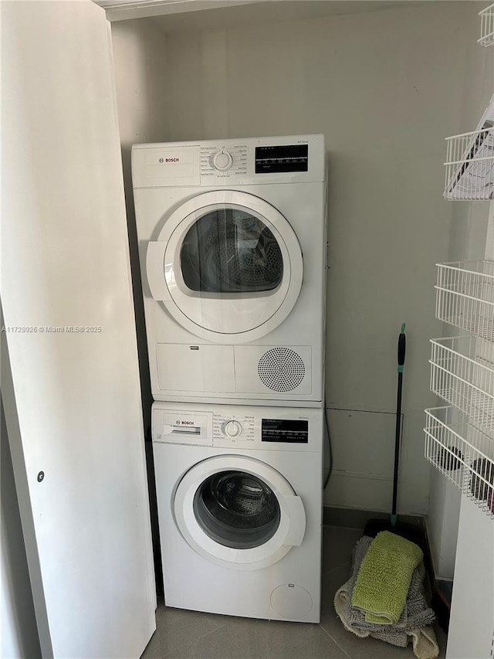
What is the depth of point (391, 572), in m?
1.880
